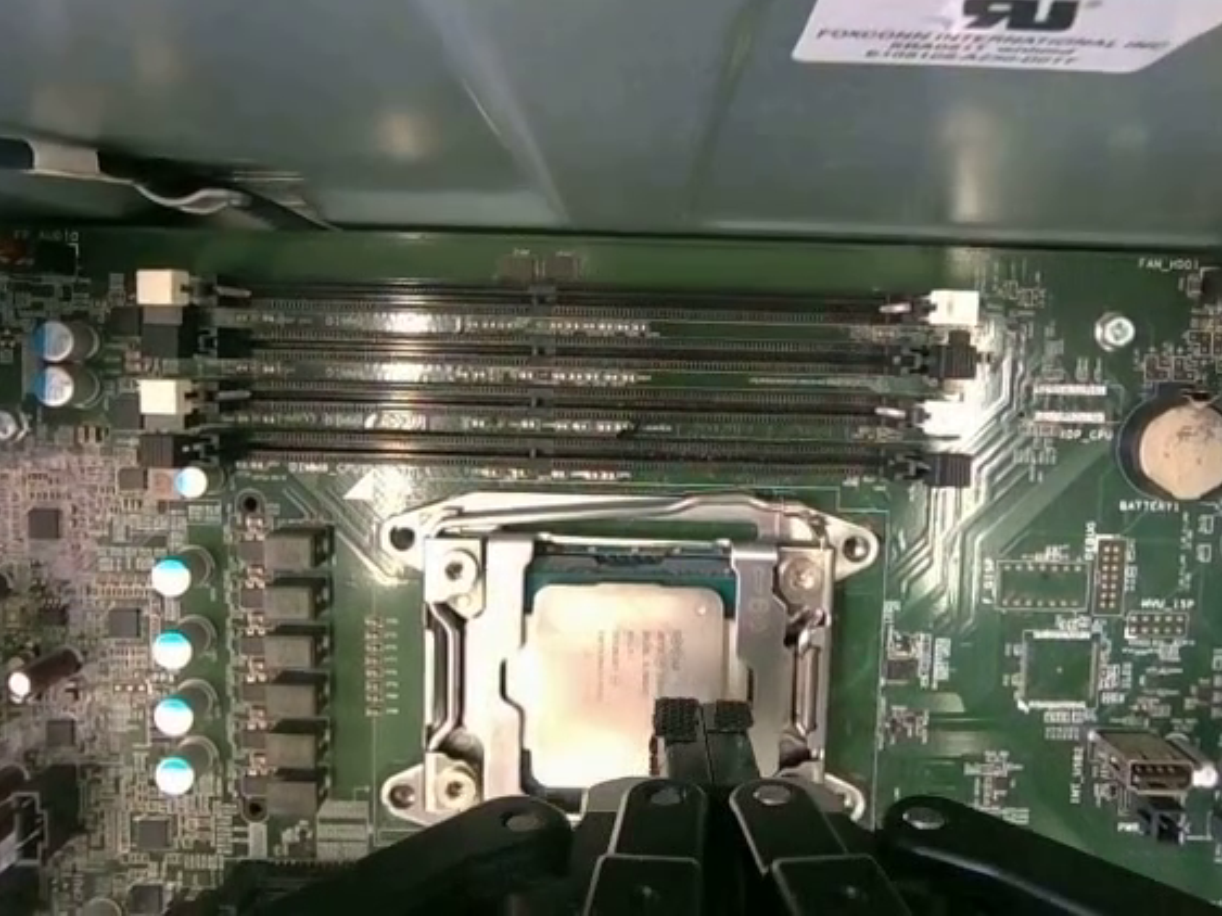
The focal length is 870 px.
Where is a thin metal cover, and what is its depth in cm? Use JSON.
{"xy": [611, 645], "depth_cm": 17.3}
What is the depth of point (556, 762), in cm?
17.5
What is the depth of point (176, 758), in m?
0.17
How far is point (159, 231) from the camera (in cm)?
17.3
